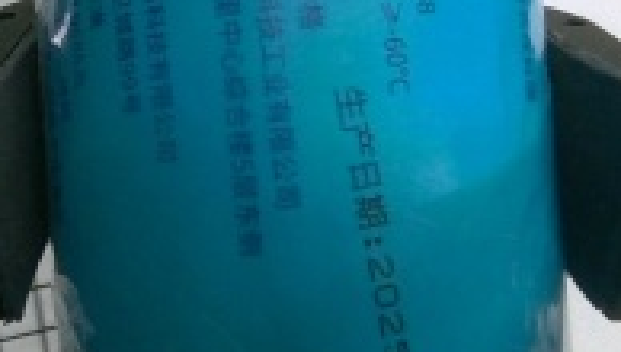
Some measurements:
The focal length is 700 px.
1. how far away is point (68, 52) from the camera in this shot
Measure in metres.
0.076
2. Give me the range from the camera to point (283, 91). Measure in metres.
0.070
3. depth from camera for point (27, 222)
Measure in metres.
0.087
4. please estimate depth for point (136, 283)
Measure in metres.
0.075
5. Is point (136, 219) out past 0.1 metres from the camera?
No.
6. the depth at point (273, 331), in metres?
0.072
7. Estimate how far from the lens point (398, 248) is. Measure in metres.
0.073
